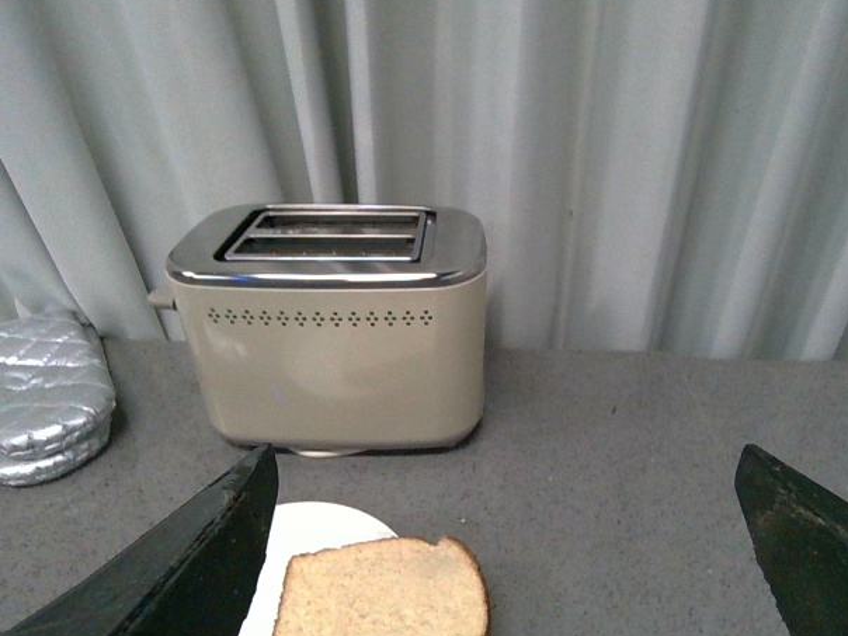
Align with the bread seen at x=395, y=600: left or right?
left
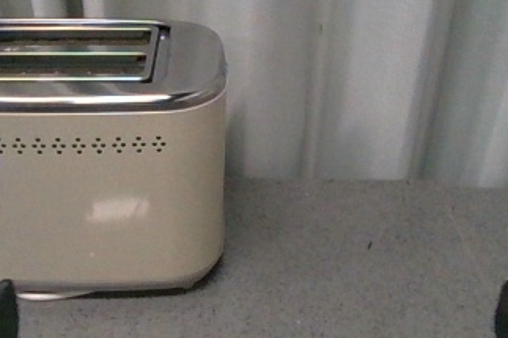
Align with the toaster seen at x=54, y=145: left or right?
left
